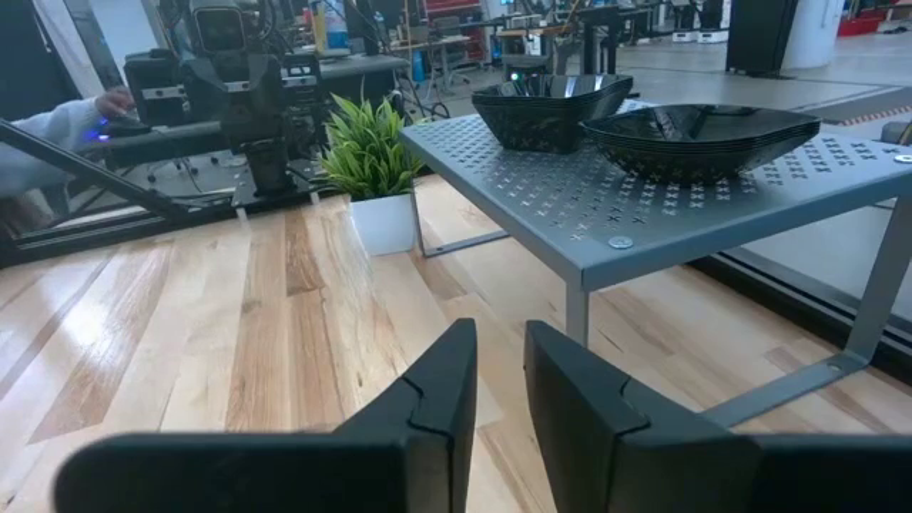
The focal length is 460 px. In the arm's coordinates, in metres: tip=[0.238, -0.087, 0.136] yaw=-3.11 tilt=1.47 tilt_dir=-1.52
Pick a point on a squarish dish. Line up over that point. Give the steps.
Squarish dish: pixel (549, 111)
Going straight down, the gripper lands: below the image
Offset right in the image ≈ 0.051 m
Offset up in the image ≈ 0.225 m
Image right, in the arm's axes = (cos(yaw), sin(yaw)) = (cos(-3.11), sin(-3.11)) = (-1.000, -0.032)
Image up, in the arm's axes = (-sin(yaw), cos(yaw)) = (0.032, -1.000)
Move = offset right × image right + offset up × image up = 0.051 × (-1.000, -0.032) + 0.225 × (0.032, -1.000) = (-0.044, -0.227) m
Goal = tip + move = (0.238, -0.087) + (-0.044, -0.227) = (0.194, -0.314) m
Length of the move = √((-0.044)² + (-0.227)²) = 0.231 m
Lined up before the move (within 0.02 m)? 0.231 ≥ 0.02, so no
